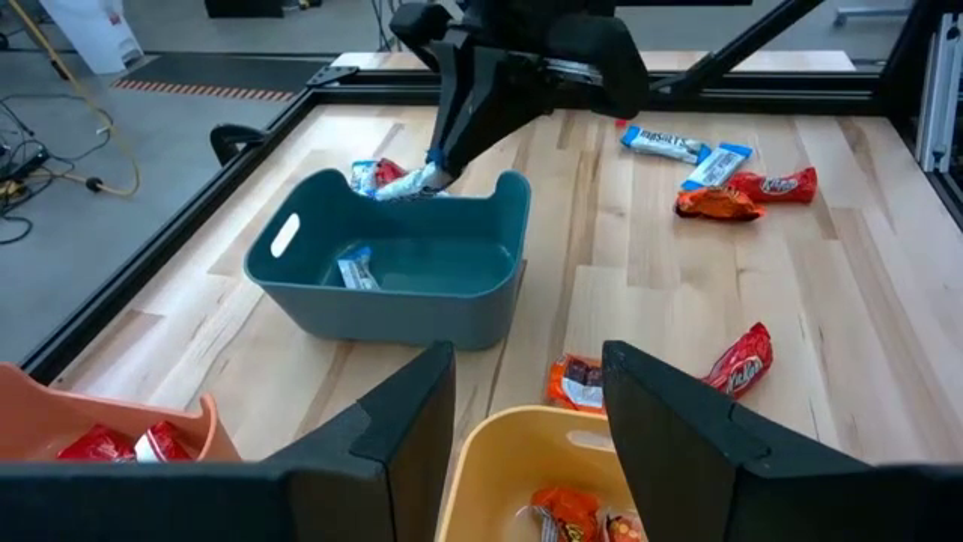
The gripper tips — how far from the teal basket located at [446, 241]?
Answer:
13.7 inches
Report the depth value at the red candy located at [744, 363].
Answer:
12.6 inches
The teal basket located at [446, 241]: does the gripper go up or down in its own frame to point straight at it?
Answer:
down
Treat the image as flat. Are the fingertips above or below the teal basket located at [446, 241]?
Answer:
below
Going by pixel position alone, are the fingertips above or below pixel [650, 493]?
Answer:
above
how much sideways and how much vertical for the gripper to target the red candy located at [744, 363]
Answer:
6.3 inches to the right, 4.3 inches down
